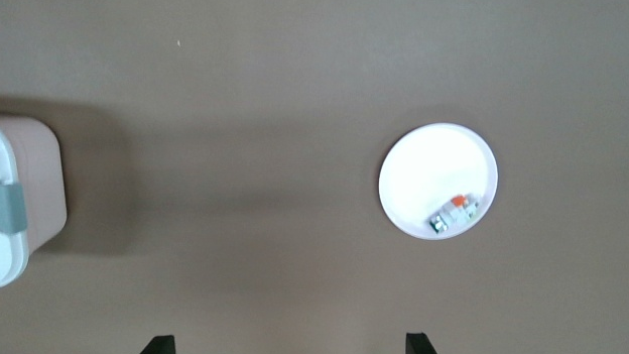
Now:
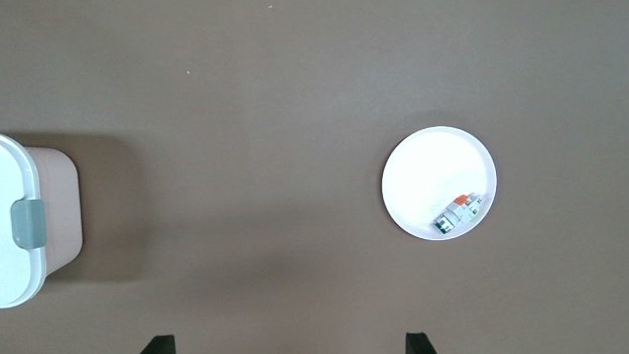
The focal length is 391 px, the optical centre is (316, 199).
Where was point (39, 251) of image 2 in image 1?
[20, 236]
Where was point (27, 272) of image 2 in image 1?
[9, 256]
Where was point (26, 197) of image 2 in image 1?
[3, 181]
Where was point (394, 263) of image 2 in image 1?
[384, 256]
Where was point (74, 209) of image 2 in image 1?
[56, 184]
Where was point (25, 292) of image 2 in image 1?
[9, 274]
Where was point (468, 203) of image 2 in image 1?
[465, 205]
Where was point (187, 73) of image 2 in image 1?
[178, 43]
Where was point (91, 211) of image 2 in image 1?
[75, 184]
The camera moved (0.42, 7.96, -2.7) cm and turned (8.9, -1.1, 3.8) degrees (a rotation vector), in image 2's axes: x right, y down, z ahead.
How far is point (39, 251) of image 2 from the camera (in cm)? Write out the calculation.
In image 1: (20, 236)
Lens distortion: small
With the camera's turn undone = (20, 236) rotated by (-8.9, 1.1, -3.8) degrees = (28, 318)
Parallax in y = 318 − 251 = 67 px
Pixels from centre = 318 − 199 = 119 px
Depth = (focal length × move down − pixels from centre × move ahead) ÷ parallax = (391 × 7.96 − 119 × (-2.7)) ÷ 67 = (3112.36 − (-321.3)) ÷ 67 = 3433.66 ÷ 67 = 51.2 cm
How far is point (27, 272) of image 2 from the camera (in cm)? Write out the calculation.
In image 1: (9, 256)
Lens distortion: small
With the camera's turn undone = (9, 256) rotated by (-8.9, 1.1, -3.8) degrees = (16, 339)
Parallax in y = 339 − 272 = 67 px
Pixels from centre = 339 − 199 = 140 px
Depth = (focal length × move down − pixels from centre × move ahead) ÷ parallax = (391 × 7.96 − 140 × (-2.7)) ÷ 67 = (3112.36 − (-378)) ÷ 67 = 3490.36 ÷ 67 = 52.1 cm
